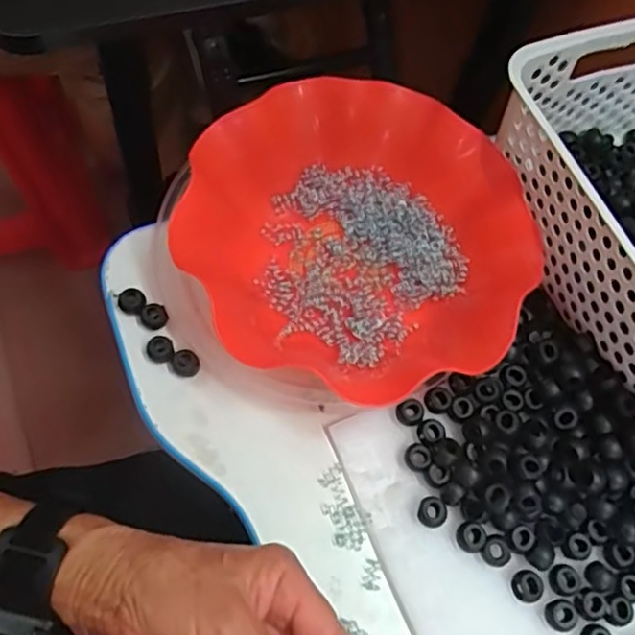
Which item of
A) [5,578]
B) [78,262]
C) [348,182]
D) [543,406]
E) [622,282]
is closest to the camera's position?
[5,578]

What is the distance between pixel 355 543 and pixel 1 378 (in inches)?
41.49

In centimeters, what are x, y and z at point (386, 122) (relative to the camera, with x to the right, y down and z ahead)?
(5.1, -14.4, 47.7)

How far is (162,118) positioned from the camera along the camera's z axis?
2.981 ft

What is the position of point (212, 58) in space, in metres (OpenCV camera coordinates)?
(-0.095, -0.234, 0.586)

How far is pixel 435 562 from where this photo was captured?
38.4cm

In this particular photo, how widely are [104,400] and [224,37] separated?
3.012ft

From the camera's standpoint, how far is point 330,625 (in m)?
0.31

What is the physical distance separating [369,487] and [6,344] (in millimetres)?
1019

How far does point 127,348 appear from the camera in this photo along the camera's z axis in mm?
428

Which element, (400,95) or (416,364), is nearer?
(416,364)

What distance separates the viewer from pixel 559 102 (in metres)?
0.48

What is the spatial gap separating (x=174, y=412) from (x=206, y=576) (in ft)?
0.41

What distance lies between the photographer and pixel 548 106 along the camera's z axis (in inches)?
18.93

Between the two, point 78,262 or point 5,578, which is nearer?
point 5,578

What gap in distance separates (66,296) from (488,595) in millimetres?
1024

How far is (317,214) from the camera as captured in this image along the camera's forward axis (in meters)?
0.47

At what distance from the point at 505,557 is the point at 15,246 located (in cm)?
93.8

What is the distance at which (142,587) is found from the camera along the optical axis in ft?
1.00

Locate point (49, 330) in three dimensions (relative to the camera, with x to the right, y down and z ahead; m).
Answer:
(-0.509, 0.025, 1.227)

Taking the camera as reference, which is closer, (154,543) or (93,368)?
(154,543)

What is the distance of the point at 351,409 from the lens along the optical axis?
0.42 meters

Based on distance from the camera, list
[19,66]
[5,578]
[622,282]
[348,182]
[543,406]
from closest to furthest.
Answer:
[5,578] < [622,282] < [543,406] < [348,182] < [19,66]
